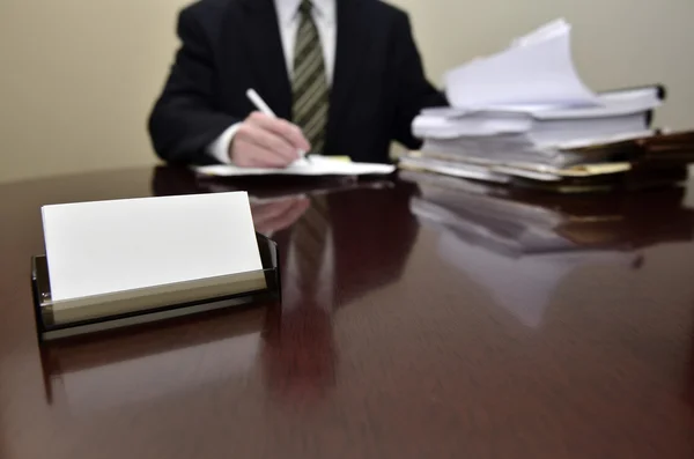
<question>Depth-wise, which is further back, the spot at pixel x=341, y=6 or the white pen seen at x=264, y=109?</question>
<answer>spot at pixel x=341, y=6</answer>
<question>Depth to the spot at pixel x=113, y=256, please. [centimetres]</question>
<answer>51.7</answer>
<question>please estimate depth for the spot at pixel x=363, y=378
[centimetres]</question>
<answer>46.9</answer>
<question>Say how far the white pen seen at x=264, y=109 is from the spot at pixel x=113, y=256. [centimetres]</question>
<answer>68.7</answer>
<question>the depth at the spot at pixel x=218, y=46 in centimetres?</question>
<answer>154.6</answer>
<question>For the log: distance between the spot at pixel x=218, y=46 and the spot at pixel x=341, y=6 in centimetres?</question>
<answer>30.7</answer>
